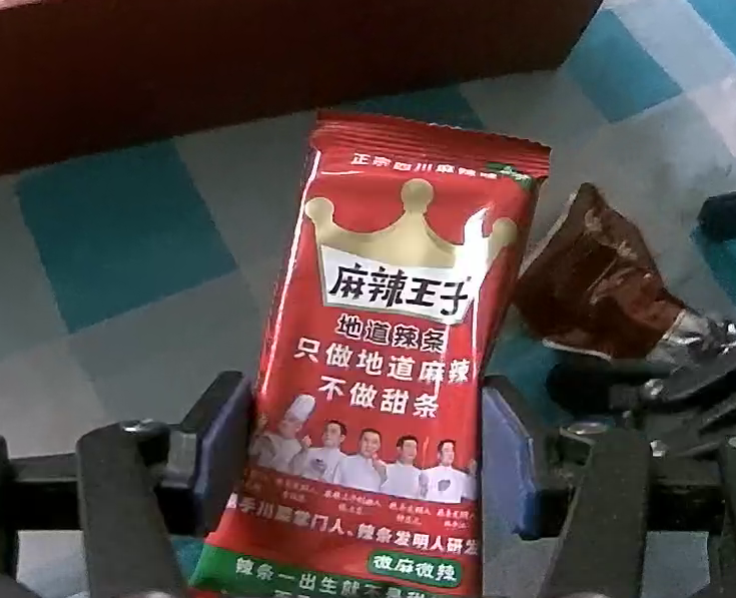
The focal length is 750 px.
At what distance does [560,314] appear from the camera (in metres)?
0.237

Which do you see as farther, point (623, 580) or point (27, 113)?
point (27, 113)

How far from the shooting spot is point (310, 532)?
144 millimetres

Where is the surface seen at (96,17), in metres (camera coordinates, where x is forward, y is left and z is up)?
(0.176, 0.072, 0.072)

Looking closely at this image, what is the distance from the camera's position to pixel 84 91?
0.198 m

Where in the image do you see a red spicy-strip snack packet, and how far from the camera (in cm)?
(388, 324), 16.0 cm

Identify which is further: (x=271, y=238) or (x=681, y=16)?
(x=681, y=16)

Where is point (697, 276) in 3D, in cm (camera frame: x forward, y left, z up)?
(26.8, -12.7, 0.6)

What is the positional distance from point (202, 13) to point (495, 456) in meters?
0.140

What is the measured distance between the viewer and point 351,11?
215 mm

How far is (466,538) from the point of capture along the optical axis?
144 millimetres

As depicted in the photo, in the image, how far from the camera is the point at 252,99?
0.235 meters

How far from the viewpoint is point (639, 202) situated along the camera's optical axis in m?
0.275

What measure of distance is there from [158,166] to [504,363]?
4.98 inches

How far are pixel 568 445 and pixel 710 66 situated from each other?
0.949 ft

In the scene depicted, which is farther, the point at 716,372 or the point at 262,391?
the point at 716,372

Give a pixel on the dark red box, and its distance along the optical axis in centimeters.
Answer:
(197, 43), 20.1 centimeters

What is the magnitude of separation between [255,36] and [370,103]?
0.064m

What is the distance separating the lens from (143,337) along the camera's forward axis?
0.206 m
